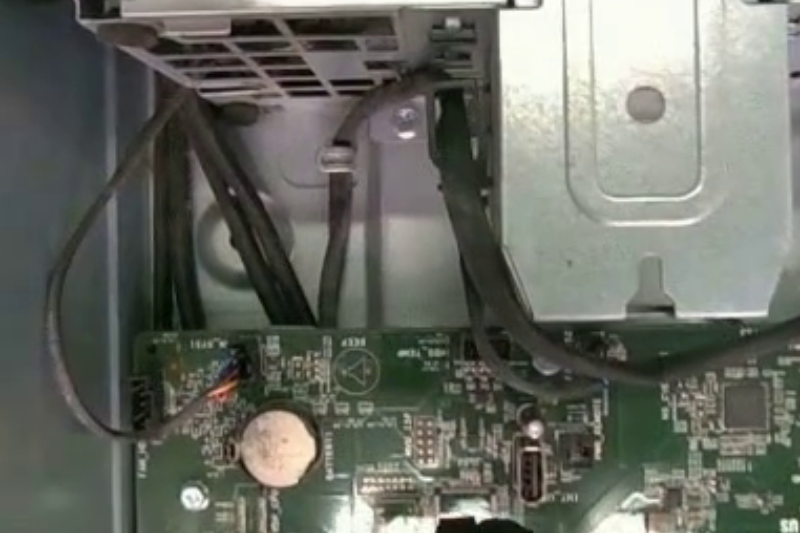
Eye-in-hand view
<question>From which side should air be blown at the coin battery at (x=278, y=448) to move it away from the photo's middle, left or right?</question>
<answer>Right</answer>
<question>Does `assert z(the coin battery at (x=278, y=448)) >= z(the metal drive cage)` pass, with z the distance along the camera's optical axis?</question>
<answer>Yes</answer>
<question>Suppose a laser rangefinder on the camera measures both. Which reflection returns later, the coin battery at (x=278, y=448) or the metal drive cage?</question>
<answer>The coin battery</answer>
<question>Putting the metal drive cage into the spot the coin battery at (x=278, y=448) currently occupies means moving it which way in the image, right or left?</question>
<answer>Left</answer>
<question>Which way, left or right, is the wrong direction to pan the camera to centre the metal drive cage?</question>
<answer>Left</answer>
